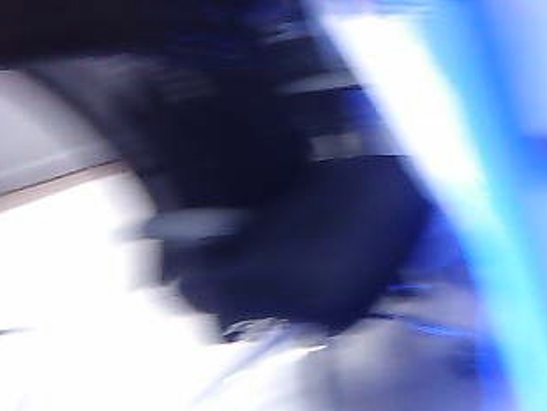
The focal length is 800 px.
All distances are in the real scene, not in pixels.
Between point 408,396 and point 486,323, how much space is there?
0.227 metres

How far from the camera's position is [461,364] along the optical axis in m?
1.549

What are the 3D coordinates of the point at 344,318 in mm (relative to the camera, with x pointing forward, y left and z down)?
(1307, -115, 183)

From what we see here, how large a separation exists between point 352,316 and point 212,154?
0.403m

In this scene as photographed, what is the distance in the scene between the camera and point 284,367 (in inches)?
69.05

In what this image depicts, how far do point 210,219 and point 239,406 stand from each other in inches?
21.84

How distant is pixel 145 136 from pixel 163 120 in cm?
4.5

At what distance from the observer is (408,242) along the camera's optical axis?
1.366 m

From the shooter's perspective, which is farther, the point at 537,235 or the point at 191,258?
the point at 191,258

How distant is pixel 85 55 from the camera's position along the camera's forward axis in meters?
0.364

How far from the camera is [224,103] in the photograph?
1509 mm

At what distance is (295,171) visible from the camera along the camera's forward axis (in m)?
1.610

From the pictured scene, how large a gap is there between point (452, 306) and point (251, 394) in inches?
18.13

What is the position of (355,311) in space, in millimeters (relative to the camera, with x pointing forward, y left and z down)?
(1310, -133, 173)

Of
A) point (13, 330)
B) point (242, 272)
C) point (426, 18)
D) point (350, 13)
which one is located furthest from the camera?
point (13, 330)

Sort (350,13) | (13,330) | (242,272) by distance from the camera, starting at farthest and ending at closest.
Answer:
(13,330)
(242,272)
(350,13)

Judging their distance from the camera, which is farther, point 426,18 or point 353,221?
point 353,221

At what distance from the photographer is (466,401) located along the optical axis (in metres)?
1.462

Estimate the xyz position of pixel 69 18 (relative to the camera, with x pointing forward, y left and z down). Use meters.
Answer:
(0.358, 0.086, -0.080)

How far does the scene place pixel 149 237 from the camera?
1368 millimetres

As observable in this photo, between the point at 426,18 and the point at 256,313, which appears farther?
the point at 256,313

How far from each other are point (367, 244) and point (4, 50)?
100.0 centimetres

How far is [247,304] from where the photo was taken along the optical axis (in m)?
1.378
